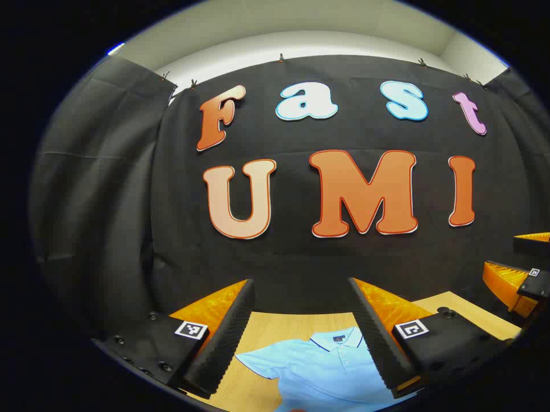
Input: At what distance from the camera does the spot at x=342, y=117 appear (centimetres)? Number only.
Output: 57.6
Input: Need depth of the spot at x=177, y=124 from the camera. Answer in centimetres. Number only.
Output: 79.4
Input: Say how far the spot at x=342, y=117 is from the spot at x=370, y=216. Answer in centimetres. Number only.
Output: 42.7
